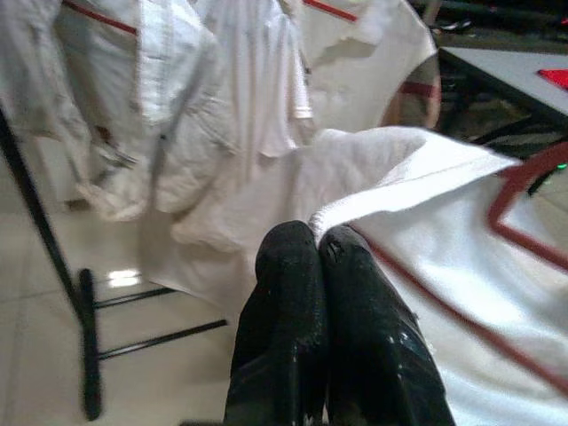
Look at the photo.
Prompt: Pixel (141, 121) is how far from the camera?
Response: 43.5 cm

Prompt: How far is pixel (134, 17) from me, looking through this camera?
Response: 42.6 cm

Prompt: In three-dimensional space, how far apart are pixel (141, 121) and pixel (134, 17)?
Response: 12.3 cm

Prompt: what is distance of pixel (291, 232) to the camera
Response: 8.3 cm

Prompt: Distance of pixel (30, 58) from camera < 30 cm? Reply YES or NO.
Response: NO

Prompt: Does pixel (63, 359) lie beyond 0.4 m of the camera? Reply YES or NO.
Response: YES

